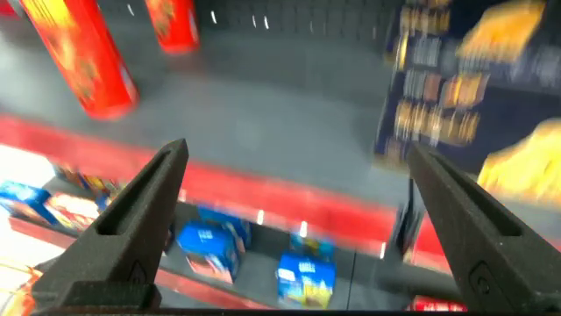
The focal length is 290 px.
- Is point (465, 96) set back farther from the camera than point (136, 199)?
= yes
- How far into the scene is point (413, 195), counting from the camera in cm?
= 25.2
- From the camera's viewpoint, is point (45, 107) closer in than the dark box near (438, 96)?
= no
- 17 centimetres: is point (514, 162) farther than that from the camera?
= yes
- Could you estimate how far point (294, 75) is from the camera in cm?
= 40.1
